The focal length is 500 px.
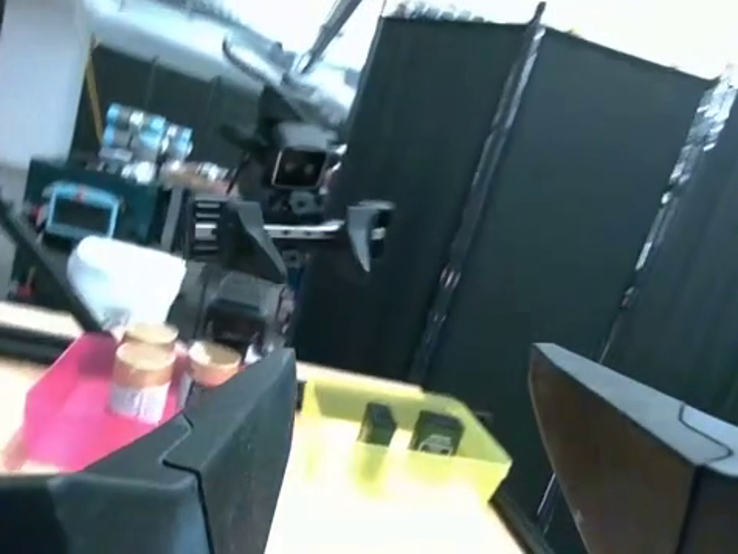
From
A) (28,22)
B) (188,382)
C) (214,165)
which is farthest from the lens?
(28,22)

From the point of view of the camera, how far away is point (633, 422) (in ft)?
0.236

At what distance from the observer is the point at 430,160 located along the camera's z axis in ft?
4.934

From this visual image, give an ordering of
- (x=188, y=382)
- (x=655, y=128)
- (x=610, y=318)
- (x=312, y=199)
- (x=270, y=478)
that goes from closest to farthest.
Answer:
(x=270, y=478)
(x=312, y=199)
(x=188, y=382)
(x=655, y=128)
(x=610, y=318)

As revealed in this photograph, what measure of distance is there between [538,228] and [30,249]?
48.00 inches

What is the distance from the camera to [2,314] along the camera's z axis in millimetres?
730

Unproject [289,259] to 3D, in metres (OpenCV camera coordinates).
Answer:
(-0.072, -0.015, 0.453)

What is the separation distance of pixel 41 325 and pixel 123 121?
1530mm

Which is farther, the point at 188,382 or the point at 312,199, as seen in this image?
the point at 188,382

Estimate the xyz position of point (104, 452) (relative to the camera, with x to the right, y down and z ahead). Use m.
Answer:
(-0.258, 0.171, 0.482)

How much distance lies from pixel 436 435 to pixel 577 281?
0.975 meters

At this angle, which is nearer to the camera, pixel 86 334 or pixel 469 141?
pixel 86 334

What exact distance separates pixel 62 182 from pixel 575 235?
1.760m

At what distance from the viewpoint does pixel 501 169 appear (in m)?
1.397

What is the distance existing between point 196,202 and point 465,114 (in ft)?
3.951

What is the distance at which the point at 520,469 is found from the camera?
5.197ft

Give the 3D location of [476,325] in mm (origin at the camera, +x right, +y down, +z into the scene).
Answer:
(316, 141, 1487)

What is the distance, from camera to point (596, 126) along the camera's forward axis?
4.492 feet

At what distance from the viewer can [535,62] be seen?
133.9 centimetres

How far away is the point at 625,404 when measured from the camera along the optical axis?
0.253 ft

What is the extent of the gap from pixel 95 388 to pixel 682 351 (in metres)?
1.639

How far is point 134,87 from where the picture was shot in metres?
2.879

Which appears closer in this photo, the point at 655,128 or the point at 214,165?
the point at 655,128
